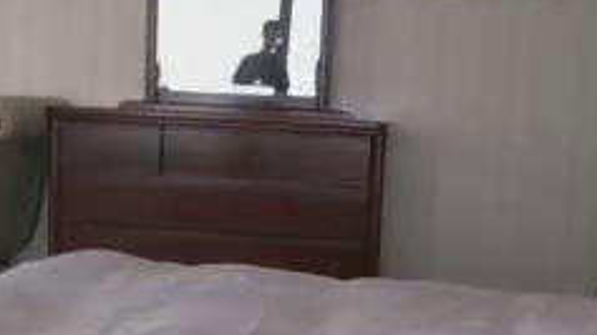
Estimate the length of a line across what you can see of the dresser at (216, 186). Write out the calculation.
Real span ≈ 112.0 cm
Opposite edges: (50, 177), (382, 196)
Span in pixels = sqrt((382 - 50)^2 + (196 - 177)^2) = 333 px
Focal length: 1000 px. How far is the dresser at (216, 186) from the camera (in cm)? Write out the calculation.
Depth = focal length * real span / span in pixels = 1000 * 112.0 / 333 = 336.3 cm
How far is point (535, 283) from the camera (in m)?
3.76
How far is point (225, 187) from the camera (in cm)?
331.9
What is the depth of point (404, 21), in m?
3.65
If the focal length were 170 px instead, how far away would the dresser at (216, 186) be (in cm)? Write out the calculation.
Depth = focal length * real span / span in pixels = 170 * 112.0 / 333 = 57.2 cm
